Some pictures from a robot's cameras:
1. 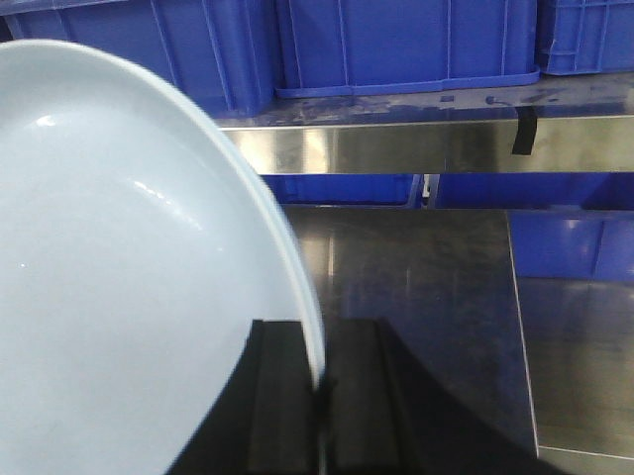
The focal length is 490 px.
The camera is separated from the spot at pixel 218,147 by 5.0 inches.
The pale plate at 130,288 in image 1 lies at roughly 5.7 inches from the camera.
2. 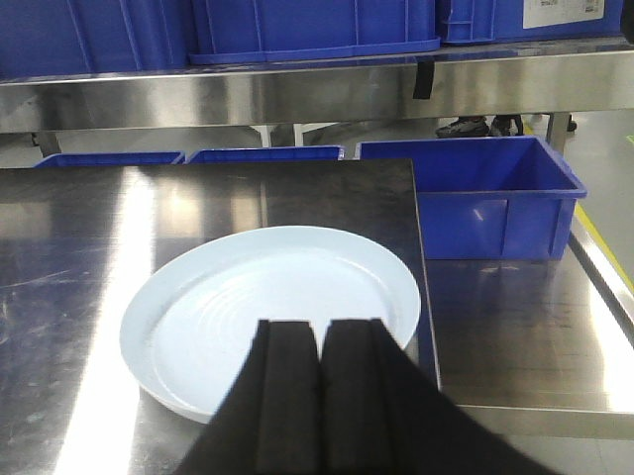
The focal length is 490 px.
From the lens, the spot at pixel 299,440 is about 3.0 inches away.
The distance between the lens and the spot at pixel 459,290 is 39.0 inches.
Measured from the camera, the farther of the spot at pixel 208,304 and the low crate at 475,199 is the low crate at 475,199.
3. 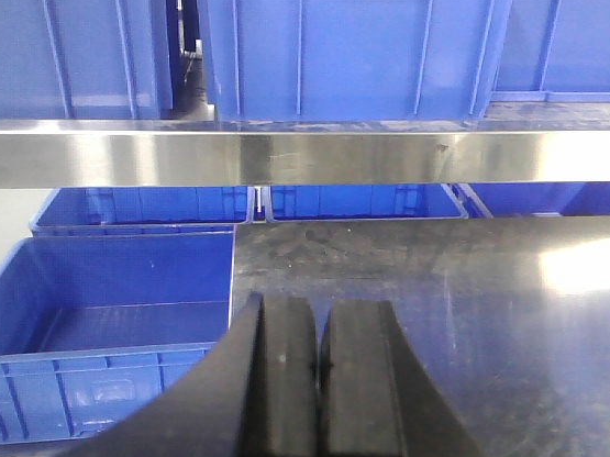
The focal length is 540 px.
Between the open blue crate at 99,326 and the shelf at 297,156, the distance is 29.2 inches.
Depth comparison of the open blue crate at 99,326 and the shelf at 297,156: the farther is the open blue crate.
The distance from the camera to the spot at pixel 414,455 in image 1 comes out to 2.7 inches.
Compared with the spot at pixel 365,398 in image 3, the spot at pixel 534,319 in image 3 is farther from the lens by 15.0 inches.
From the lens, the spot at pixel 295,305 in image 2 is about 13.1 inches away.
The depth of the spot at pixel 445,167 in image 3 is 22.8 inches.
